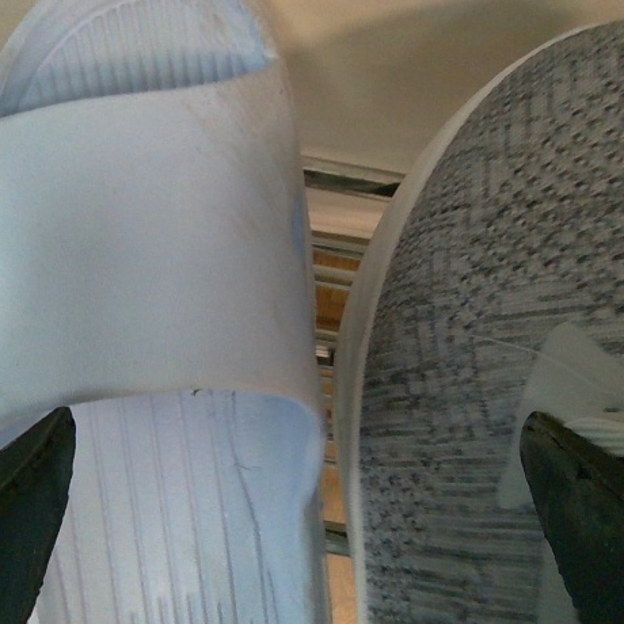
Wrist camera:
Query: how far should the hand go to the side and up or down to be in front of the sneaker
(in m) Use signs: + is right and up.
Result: [0.039, 0.011]
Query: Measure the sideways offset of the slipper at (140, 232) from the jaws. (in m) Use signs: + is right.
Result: -0.033
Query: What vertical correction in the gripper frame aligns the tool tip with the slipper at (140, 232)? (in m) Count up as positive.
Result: 0.024
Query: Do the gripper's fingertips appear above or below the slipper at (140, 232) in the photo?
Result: below
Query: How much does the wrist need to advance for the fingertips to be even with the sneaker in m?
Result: 0.017
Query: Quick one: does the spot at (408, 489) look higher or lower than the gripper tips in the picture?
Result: lower
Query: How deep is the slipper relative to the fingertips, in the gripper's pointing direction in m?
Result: 0.036
